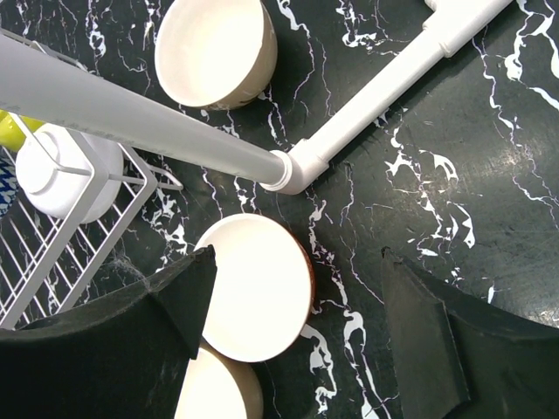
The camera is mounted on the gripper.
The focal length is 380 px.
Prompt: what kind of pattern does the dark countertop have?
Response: White marble-like veins

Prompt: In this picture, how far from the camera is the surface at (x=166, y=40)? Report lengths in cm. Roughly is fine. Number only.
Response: 36

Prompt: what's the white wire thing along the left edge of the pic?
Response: It's a dish rack with some dishware in it.

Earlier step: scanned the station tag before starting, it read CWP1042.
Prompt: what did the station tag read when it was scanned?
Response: The station tag read CWP1042.

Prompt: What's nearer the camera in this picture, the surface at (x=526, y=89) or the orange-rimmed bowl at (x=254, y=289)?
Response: surface at (x=526, y=89)

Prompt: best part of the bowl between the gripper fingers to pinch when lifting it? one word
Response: Rim

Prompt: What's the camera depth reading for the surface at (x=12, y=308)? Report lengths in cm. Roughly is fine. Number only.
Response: 36

